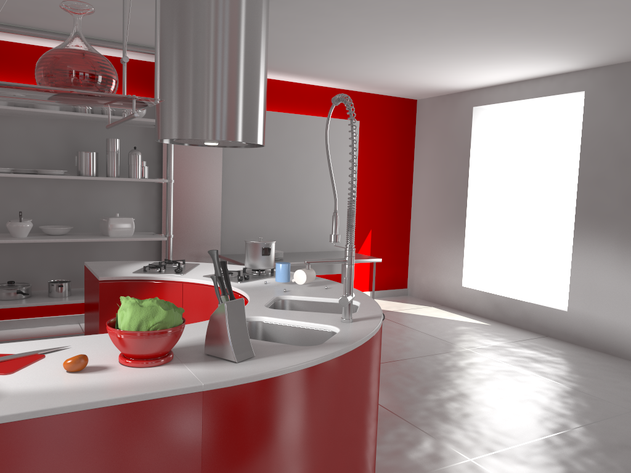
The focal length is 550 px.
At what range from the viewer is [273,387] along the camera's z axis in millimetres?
1601

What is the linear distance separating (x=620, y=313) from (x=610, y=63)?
7.29ft

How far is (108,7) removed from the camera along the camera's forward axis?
379cm

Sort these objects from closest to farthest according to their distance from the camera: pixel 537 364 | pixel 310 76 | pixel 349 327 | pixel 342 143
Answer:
pixel 349 327, pixel 537 364, pixel 310 76, pixel 342 143

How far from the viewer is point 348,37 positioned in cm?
432

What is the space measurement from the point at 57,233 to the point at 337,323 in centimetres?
334

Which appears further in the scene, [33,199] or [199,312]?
[33,199]

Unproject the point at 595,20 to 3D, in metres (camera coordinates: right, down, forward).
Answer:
(1.88, -1.45, 3.67)

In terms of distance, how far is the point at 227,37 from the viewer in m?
2.93

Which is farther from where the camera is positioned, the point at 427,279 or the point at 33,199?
the point at 427,279

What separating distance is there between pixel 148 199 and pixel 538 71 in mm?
3946

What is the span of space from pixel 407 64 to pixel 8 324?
4.43m

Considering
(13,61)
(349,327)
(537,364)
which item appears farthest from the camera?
(13,61)

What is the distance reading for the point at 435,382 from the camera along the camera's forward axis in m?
4.07

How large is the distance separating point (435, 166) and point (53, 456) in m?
6.14

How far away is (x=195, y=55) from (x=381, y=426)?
7.79 feet

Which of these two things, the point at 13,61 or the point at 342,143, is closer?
the point at 13,61

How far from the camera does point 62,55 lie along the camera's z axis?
1427 millimetres

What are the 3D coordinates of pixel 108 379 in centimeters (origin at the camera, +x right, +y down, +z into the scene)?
(-56, 39, 148)

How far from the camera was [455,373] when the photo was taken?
428cm

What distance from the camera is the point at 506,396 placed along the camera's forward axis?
3840 millimetres

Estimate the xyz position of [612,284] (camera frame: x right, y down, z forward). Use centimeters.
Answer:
(267, 43, 491)

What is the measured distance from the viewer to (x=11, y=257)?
15.6 feet
